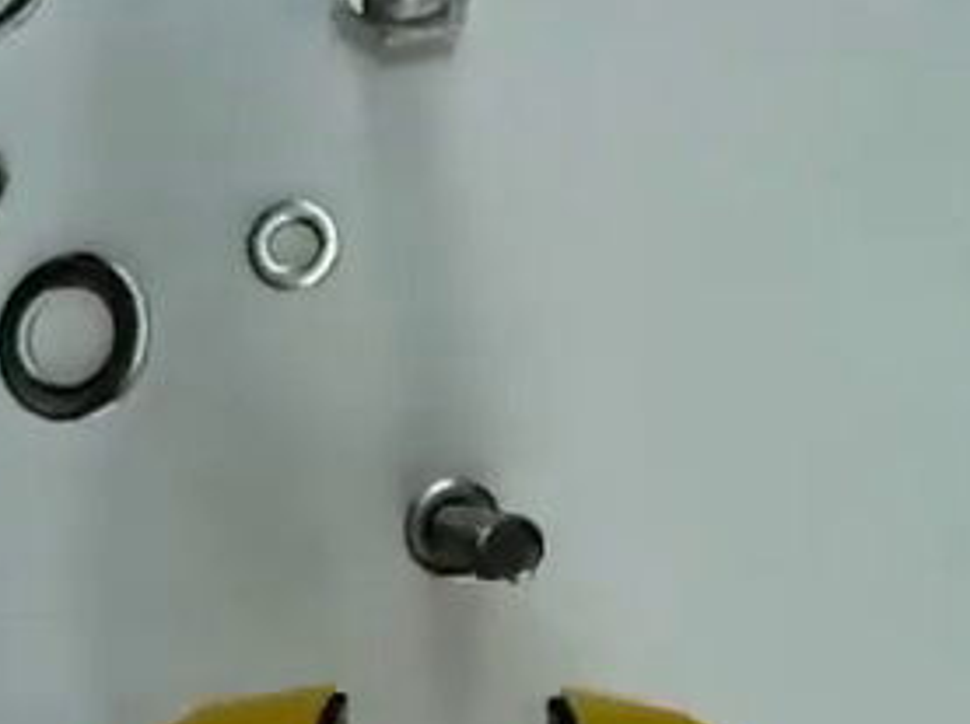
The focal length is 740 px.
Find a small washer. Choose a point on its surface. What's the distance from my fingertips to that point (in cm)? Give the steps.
Where the fingertips would meet: pixel (442, 713), depth ≈ 12.5 cm
Small washer: pixel (295, 215), depth ≈ 15.1 cm
Forward = object depth - fingertip depth = 15.1 - 12.5 = 2.6 cm
Right of the fingertips ≈ -3.0 cm
Down from the fingertips ≈ -9.5 cm
Straight-line distance = √(forward² + right² + down²) = √(2.6² + (-3.0)² + (-9.5)²) = 10.3 cm
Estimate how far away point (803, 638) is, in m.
0.145
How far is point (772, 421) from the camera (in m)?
0.153
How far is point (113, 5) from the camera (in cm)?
15.7
